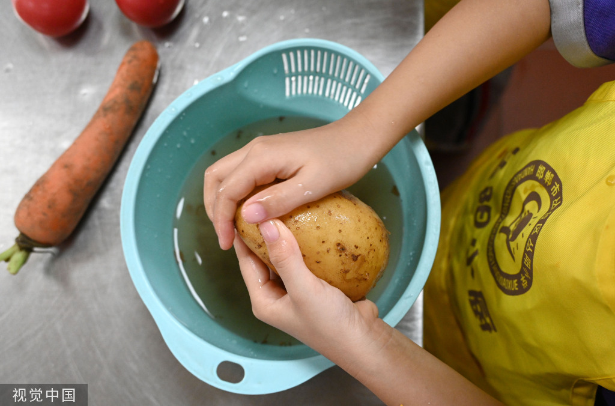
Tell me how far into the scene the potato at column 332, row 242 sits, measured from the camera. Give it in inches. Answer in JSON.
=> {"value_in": 11.6}
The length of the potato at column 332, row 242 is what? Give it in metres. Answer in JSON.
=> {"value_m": 0.101}
